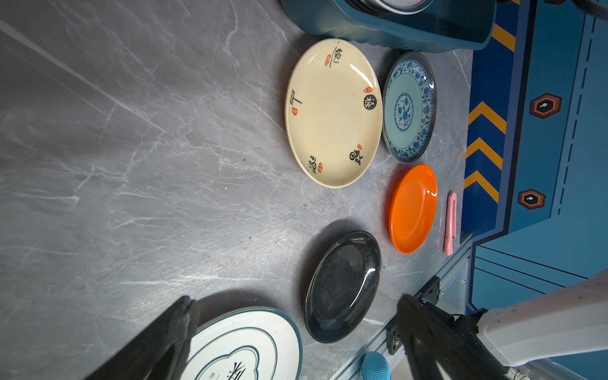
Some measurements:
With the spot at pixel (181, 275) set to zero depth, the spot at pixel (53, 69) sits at -5.8cm.
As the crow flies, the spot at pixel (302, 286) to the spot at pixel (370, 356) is 22.5cm.
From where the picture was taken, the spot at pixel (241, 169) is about 20.6cm away.
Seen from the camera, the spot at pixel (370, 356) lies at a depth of 37.5cm.
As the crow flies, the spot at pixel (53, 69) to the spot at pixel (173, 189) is 9.6cm.
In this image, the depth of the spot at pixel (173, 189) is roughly 17.6cm.
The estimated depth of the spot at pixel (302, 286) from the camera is 27.5cm.
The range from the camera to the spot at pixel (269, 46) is 20.4cm.
